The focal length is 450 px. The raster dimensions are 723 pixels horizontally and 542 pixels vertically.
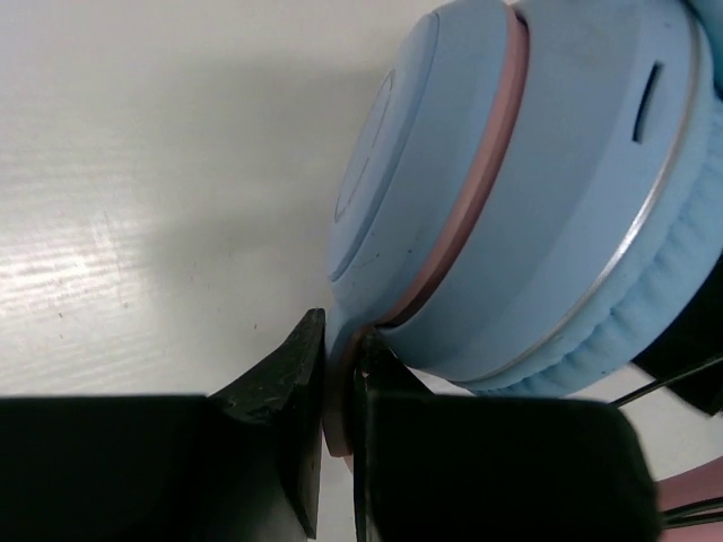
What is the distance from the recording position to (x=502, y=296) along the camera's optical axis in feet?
0.300

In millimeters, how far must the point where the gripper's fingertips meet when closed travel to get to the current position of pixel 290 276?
56

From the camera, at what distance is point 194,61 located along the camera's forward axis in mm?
171

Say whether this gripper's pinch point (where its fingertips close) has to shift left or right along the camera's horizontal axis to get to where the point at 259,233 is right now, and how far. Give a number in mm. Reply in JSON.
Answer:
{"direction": "left", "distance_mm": 38}

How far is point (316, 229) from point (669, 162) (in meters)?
0.142

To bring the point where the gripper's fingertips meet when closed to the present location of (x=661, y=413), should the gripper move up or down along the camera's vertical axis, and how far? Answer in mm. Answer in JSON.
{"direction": "down", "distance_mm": 80}

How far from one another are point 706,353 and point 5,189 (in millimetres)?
280

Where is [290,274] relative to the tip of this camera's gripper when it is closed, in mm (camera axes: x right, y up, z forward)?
(-25, 17, 48)

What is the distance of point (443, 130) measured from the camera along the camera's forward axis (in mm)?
97

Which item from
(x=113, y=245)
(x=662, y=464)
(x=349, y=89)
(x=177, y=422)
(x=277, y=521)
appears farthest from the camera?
(x=662, y=464)

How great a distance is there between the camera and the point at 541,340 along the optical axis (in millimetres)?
92

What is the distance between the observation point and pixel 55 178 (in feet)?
0.526

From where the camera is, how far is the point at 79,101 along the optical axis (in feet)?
0.523

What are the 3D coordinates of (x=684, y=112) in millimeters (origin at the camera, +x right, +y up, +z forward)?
(56, 28, 77)

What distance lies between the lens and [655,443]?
308 millimetres

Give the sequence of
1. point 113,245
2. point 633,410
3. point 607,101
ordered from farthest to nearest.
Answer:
point 633,410 → point 113,245 → point 607,101

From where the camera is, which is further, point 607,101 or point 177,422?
point 607,101

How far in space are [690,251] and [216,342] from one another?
6.58 inches

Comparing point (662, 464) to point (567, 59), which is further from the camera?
point (662, 464)

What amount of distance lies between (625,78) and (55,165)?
0.178 m

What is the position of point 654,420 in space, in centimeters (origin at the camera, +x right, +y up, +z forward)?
(20.3, -10.1, 30.3)

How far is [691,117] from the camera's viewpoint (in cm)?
7.7

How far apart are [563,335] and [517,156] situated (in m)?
0.038

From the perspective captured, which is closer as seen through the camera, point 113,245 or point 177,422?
point 177,422

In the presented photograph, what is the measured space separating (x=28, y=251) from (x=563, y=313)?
178mm

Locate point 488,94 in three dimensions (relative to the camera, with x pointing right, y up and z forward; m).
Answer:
(0.026, 0.037, 0.090)

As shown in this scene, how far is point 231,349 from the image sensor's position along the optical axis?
19.2 centimetres
